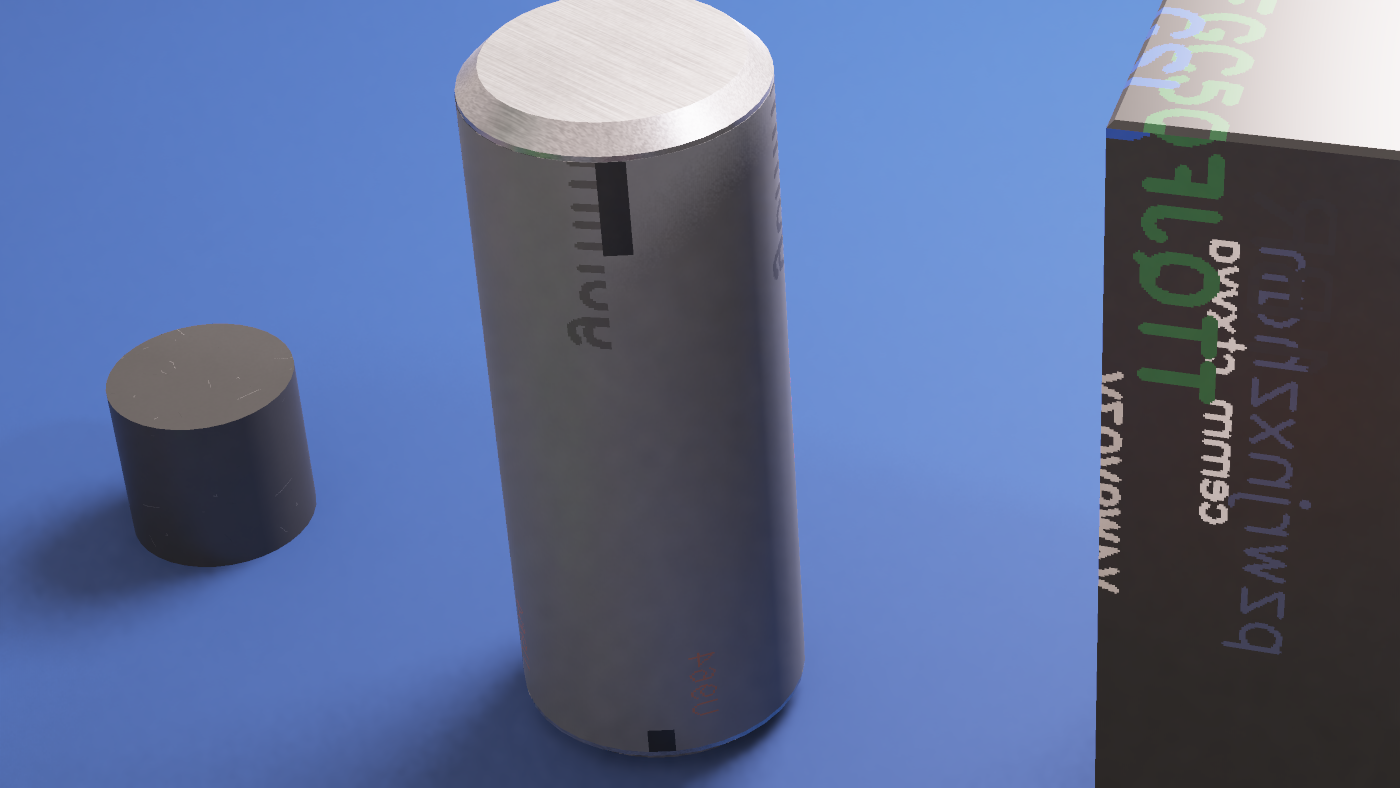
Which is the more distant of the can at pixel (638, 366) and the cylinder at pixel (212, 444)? cylinder
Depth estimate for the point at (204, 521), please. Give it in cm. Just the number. 61.1
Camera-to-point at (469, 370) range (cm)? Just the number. 67.1
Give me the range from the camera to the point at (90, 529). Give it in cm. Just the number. 63.1
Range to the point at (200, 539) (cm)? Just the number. 61.4
